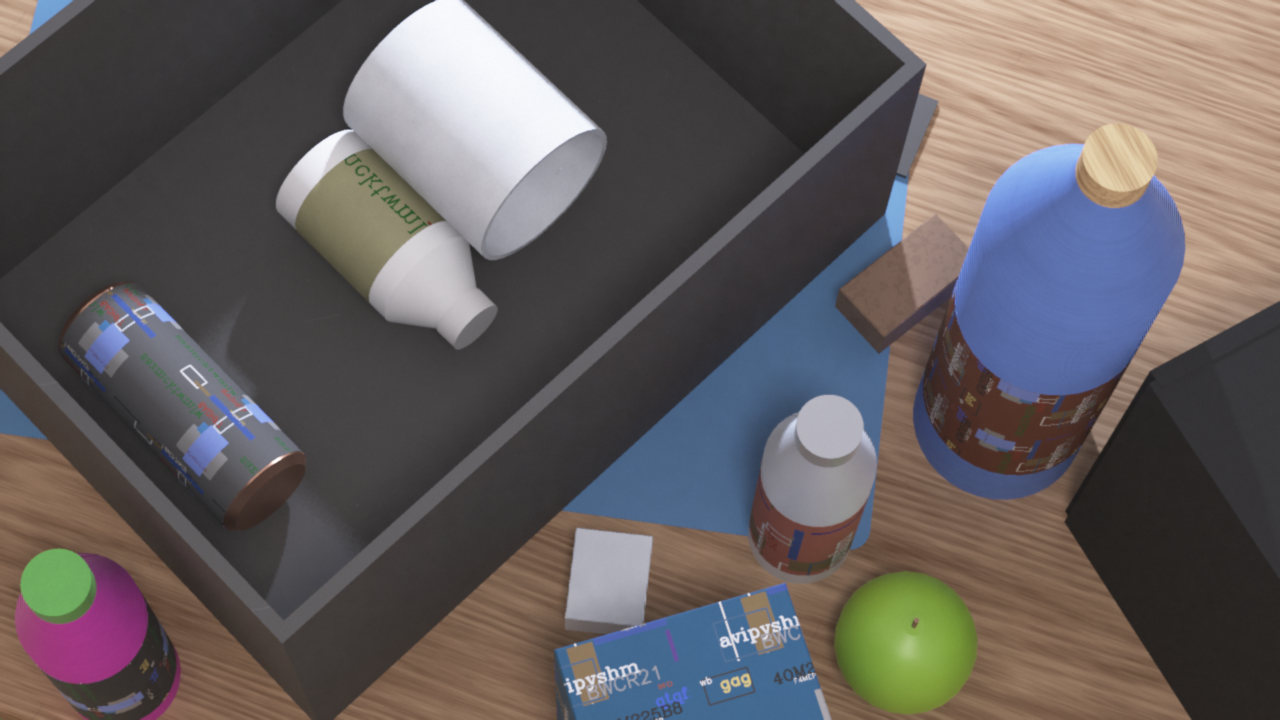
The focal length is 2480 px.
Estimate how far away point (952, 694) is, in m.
1.190
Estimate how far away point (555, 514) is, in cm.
125.3
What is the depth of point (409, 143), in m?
1.227
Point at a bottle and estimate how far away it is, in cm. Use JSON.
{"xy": [811, 491], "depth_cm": 112.8}
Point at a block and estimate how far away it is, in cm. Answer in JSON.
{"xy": [608, 581], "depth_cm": 122.1}
